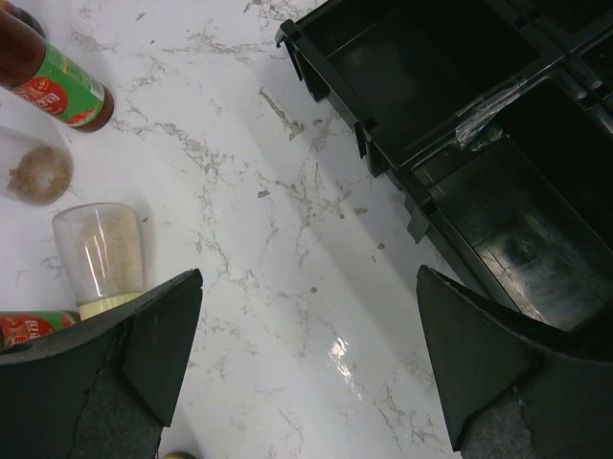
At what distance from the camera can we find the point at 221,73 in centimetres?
36.2

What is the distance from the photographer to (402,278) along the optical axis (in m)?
0.292

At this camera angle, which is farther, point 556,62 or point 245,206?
point 245,206

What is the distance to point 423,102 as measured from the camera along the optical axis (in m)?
0.316

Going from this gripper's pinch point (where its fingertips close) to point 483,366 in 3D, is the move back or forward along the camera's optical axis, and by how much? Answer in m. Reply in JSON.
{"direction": "back", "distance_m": 0.059}

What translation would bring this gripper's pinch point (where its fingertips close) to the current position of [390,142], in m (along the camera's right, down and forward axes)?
(0.049, -0.073, 0.079)

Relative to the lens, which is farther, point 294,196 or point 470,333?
point 294,196

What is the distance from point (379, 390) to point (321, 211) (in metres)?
0.146

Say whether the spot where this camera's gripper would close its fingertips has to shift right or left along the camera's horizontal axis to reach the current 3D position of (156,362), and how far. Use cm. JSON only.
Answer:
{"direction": "left", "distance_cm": 4.3}

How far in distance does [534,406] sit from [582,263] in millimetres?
252

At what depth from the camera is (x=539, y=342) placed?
0.075 metres

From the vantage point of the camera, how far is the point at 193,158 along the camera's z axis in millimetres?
348

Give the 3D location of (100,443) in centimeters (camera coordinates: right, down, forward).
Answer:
(-4.6, 4.6, 8.0)

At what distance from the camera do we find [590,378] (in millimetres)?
55

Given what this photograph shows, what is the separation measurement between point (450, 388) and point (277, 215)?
0.228 meters

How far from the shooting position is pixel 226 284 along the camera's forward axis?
317mm

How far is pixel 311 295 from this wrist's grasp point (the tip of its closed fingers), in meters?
0.157

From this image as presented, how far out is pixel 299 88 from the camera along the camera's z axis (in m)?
0.342

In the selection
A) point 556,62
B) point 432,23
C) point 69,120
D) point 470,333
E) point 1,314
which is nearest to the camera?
point 470,333

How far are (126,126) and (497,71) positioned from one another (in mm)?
333

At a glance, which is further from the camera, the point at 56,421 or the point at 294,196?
the point at 294,196

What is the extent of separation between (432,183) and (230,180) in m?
0.173

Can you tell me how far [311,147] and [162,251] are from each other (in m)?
0.162

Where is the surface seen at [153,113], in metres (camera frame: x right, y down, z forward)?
(-0.156, -0.116, 0.367)

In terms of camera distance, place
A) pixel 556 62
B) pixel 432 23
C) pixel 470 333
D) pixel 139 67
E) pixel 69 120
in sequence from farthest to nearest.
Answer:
pixel 139 67 > pixel 69 120 > pixel 432 23 > pixel 556 62 > pixel 470 333

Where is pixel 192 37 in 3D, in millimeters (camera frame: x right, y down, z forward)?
(-121, -196, 377)

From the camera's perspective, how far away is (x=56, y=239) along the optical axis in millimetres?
298
